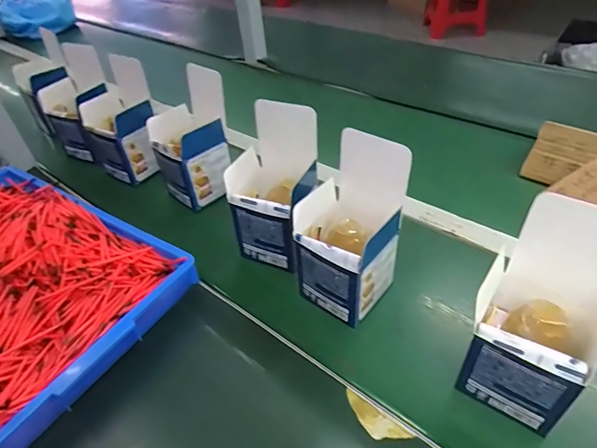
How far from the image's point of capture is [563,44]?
2.086 m

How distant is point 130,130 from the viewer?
0.657 m

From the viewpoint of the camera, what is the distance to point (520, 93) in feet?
3.681

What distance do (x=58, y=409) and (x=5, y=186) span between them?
0.381 meters

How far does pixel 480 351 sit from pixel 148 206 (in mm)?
539

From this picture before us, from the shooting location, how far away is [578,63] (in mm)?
2093

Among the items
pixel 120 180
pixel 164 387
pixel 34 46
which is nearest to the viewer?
pixel 164 387

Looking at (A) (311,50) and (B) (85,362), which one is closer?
(B) (85,362)

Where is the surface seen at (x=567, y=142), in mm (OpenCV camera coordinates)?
(383, -116, 583)

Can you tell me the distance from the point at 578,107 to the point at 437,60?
1.270 ft

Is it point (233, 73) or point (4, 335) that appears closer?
point (4, 335)

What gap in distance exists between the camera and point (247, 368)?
46.9 cm

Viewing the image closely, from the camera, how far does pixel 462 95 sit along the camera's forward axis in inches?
46.92

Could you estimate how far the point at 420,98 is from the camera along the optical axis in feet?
4.023

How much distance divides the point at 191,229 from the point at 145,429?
30.3 centimetres

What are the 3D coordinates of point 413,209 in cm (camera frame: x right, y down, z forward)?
(15.9, -2.0, 56.8)

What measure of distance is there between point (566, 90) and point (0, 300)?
4.187ft

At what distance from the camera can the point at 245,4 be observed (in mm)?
960

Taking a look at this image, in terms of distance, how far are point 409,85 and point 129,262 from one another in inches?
39.21

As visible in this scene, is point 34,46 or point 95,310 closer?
point 95,310

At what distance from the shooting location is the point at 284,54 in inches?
42.07

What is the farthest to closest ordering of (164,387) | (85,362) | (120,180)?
1. (120,180)
2. (164,387)
3. (85,362)

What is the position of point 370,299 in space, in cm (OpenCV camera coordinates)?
(8.0, 8.3, 45.0)
